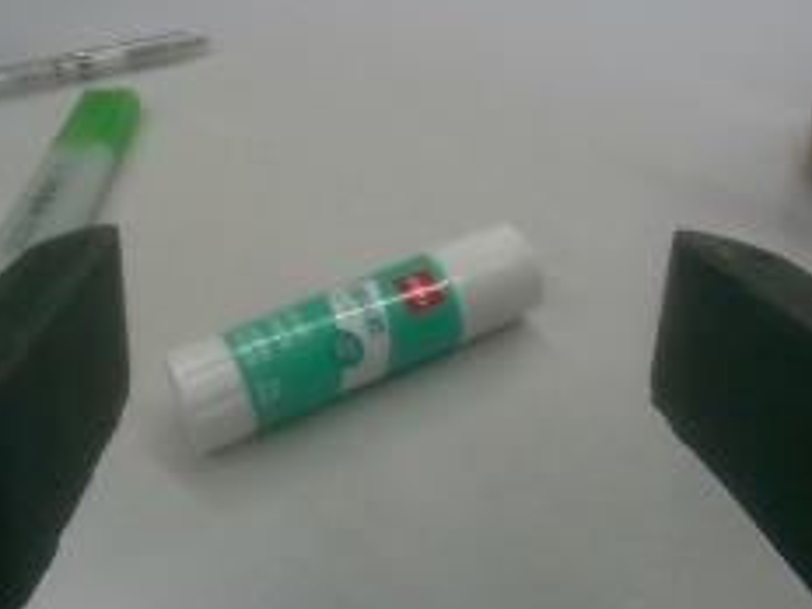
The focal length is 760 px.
Suppose a coordinate system puts the glue stick seen at (288,362) at a higher x than the green highlighter seen at (57,208). Toward which image side, right or left, does x increase? Format: JSON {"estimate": "right"}
If a bug swapped left and right in a detector, which object would it wrongly call the left one, the glue stick seen at (288,362) or the green highlighter seen at (57,208)? Format: JSON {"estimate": "the glue stick"}
If you slide a sheet of paper up over the printed photo from its bottom edge, which of the glue stick seen at (288,362) or the green highlighter seen at (57,208) gets hidden first? Format: JSON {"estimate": "the glue stick"}
